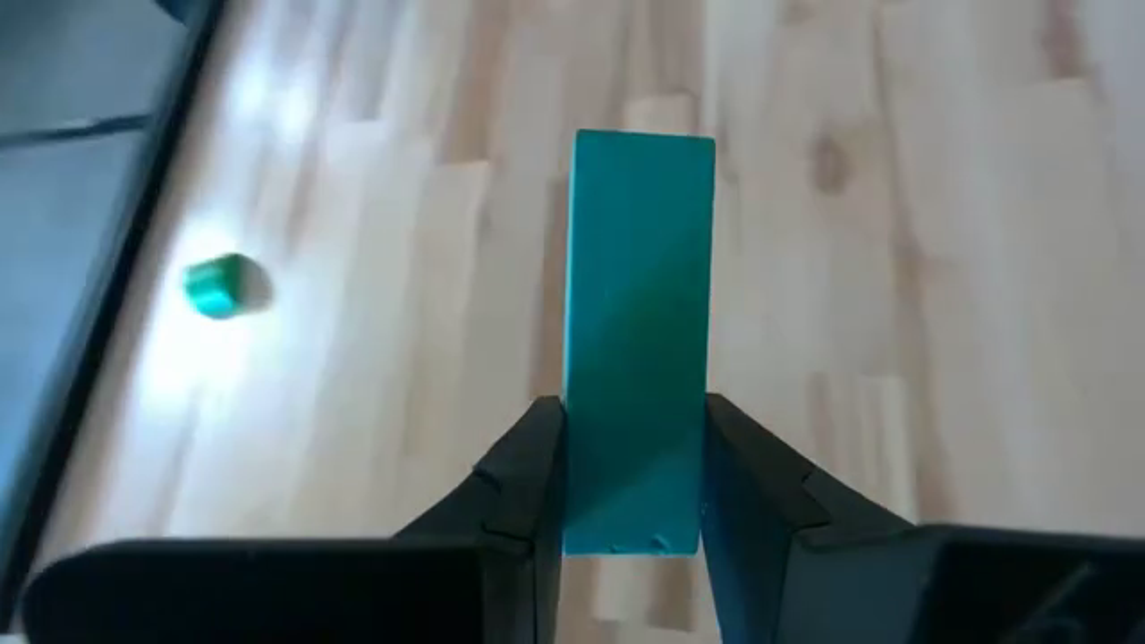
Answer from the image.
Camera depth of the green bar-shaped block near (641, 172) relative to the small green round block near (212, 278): closer.
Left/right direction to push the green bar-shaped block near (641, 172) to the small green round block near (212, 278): left.
